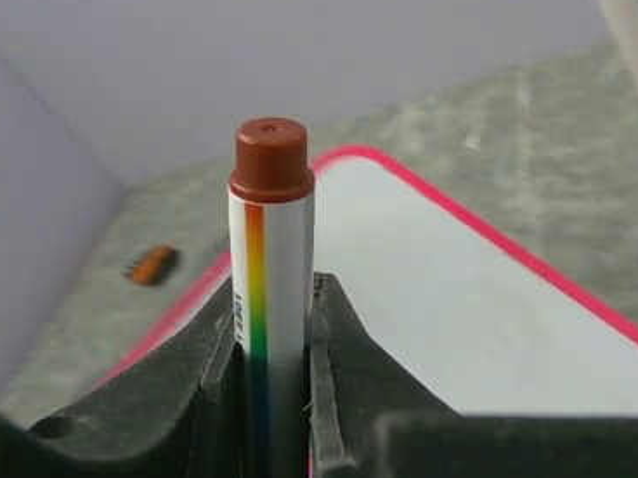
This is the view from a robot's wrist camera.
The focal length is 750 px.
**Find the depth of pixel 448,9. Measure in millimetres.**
639 millimetres

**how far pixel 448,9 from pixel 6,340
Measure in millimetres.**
597 millimetres

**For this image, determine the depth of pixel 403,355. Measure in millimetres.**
322 millimetres

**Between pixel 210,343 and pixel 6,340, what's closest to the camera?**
pixel 210,343

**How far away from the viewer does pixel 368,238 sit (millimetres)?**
346 millimetres

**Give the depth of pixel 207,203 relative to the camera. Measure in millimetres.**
826 millimetres

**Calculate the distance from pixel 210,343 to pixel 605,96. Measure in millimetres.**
526 millimetres

